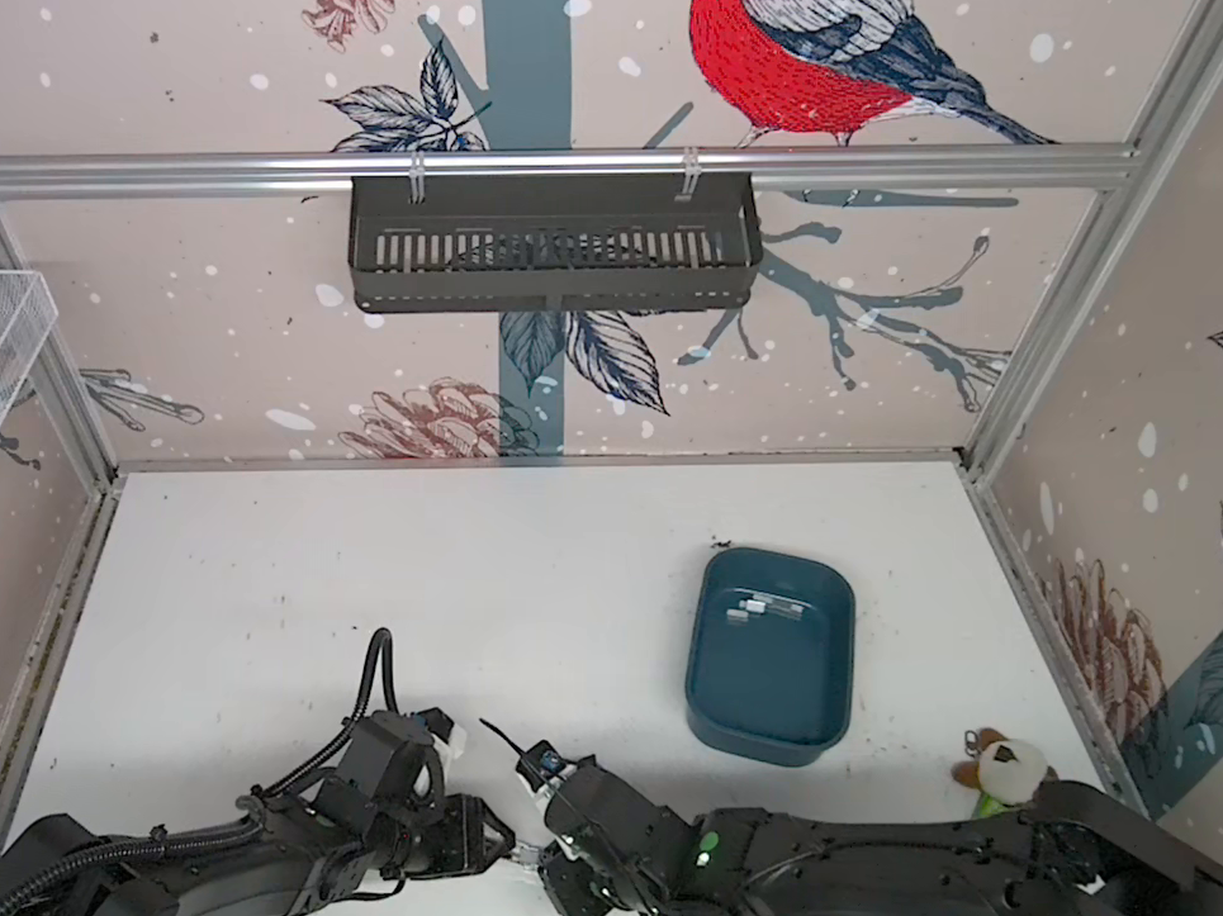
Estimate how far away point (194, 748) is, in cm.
97.4
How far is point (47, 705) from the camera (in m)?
1.020
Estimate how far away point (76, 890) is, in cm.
49.7
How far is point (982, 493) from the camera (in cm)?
126.5
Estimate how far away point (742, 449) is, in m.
1.278
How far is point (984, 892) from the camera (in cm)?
47.9
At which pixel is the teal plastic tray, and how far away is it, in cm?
(771, 641), 104.8 cm
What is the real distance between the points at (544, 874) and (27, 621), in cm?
74.6
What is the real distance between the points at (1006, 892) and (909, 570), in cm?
70.4
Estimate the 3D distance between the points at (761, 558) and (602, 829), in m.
0.501
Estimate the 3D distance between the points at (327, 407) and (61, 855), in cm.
81.2
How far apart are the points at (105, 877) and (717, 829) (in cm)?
39.6
